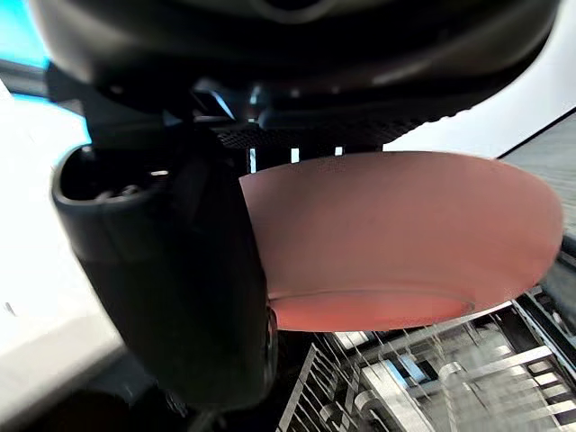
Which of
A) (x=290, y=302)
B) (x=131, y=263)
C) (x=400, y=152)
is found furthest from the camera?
(x=290, y=302)

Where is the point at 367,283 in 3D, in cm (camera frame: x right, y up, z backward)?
(2.2, -1.8, -8.1)

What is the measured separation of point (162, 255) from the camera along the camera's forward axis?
1.89 inches

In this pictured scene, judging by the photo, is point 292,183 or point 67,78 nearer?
point 67,78

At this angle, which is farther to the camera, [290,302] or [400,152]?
[290,302]

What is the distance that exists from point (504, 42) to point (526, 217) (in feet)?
0.206

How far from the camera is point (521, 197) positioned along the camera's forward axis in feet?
0.278

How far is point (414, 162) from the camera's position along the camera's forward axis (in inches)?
2.96

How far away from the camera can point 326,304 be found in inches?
5.88

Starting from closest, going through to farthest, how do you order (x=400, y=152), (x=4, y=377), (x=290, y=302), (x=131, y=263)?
1. (x=131, y=263)
2. (x=400, y=152)
3. (x=290, y=302)
4. (x=4, y=377)

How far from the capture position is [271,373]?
0.262 feet

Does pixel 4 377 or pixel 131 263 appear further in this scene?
pixel 4 377

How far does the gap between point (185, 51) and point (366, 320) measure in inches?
6.43

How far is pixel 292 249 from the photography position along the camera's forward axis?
7.8 centimetres

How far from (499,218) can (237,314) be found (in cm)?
8.1

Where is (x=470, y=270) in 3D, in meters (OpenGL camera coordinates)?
(0.056, -0.016, -0.086)

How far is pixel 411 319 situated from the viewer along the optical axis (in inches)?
6.44

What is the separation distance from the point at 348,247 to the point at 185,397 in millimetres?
56

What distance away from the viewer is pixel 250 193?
7.6 centimetres

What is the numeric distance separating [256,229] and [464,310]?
4.61 inches

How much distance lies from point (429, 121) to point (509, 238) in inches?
2.00

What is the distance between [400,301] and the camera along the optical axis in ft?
0.467

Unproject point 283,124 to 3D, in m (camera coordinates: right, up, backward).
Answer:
(-0.002, 0.022, -0.063)
